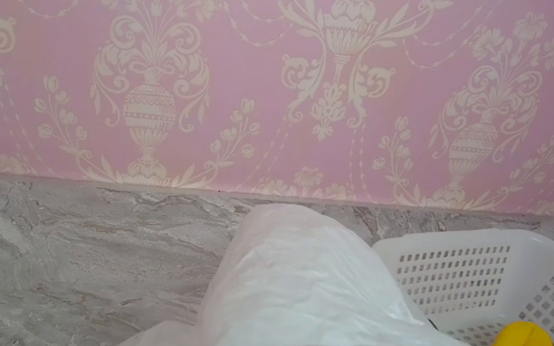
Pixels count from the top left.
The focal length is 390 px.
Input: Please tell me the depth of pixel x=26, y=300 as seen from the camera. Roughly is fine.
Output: 40 centimetres
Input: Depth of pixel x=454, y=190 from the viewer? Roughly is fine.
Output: 78 centimetres
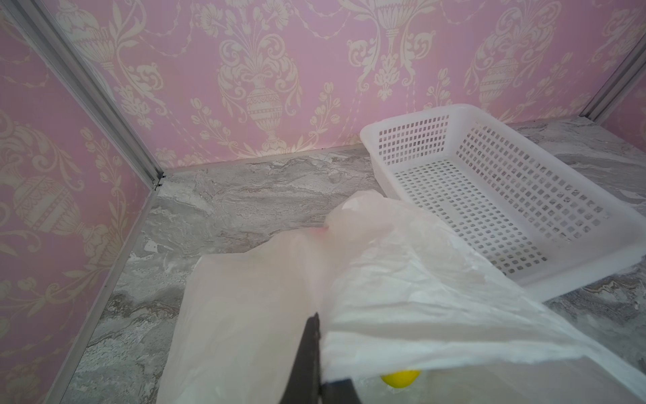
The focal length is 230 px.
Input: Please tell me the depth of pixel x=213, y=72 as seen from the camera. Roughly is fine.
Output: 46 centimetres
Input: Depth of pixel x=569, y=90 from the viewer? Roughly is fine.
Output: 58 centimetres
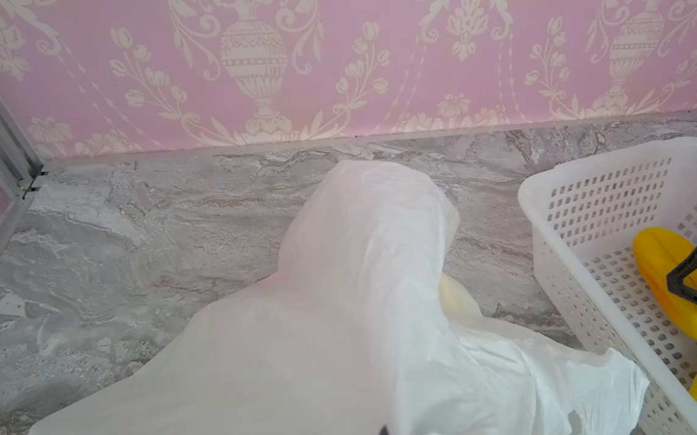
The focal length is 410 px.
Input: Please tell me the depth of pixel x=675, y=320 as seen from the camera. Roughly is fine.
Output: 34 centimetres
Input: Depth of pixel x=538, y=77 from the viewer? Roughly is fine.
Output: 59 centimetres
